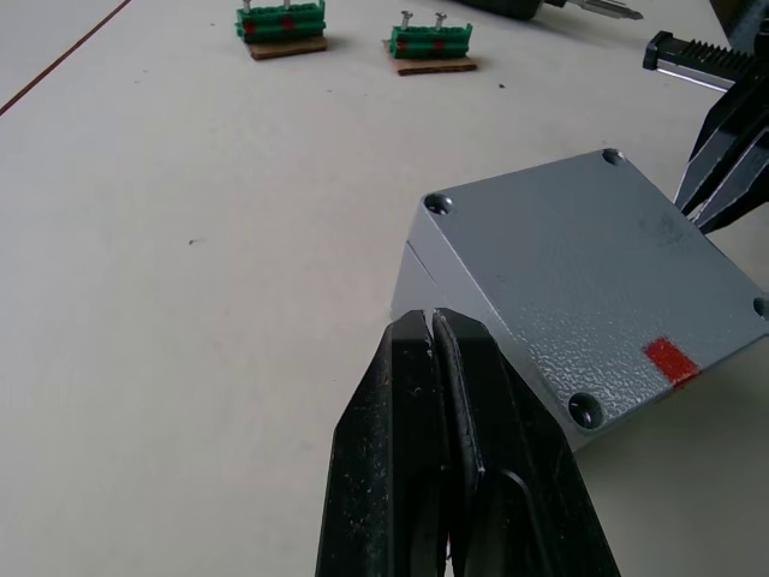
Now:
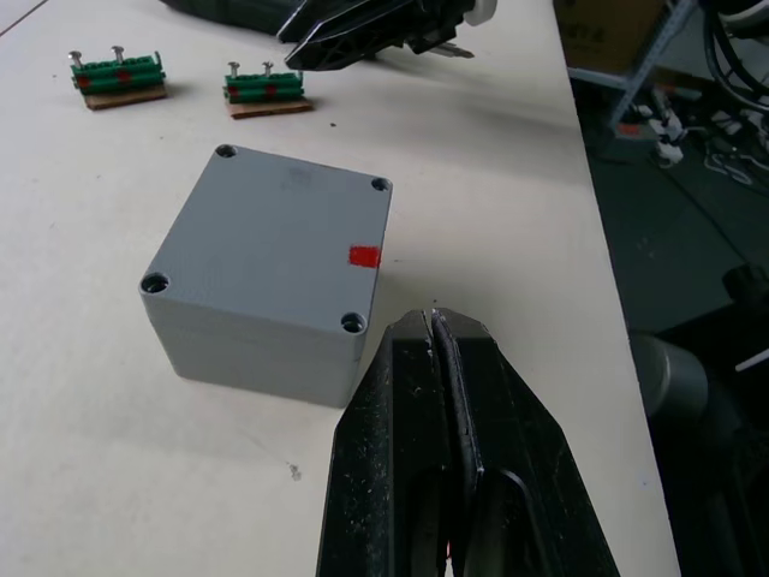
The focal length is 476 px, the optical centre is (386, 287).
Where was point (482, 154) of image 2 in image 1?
[662, 125]
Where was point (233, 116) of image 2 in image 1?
[399, 72]
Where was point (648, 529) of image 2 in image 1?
out of view
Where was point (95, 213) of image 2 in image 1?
[279, 168]
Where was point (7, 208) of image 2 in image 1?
[190, 159]
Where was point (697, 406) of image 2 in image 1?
out of view
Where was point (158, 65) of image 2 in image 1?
[321, 13]
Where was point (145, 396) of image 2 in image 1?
hidden
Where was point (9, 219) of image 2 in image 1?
[193, 171]
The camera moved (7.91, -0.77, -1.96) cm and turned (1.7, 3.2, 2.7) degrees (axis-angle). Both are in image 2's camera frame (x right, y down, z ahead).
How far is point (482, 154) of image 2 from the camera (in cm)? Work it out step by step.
Same point in image 1: (662, 125)
Lens distortion: small
With the camera's turn undone = (662, 125) rotated by (-1.7, -3.2, -2.7) degrees = (618, 133)
Shift in x = 618 − 482 = 136 px
Pixels from centre = 618 − 386 = 232 px
Depth = (focal length × move right − pixels from centre × move ahead) / shift = (476 × 7.91 − 232 × (-1.96)) / 136 = (3765.16 − (-454.72)) / 136 = 4219.88 / 136 = 31.0 cm
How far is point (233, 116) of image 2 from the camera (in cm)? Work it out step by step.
Same point in image 1: (399, 72)
Lens distortion: small
With the camera's turn undone = (399, 72) rotated by (-1.7, -3.2, -2.7) degrees = (363, 89)
Shift in x = 363 − 233 = 130 px
Pixels from centre = 363 − 386 = -23 px
Depth = (focal length × move right − pixels from centre × move ahead) / shift = (476 × 7.91 − (-23) × (-1.96)) / 130 = (3765.16 − 45.08) / 130 = 3720.08 / 130 = 28.6 cm
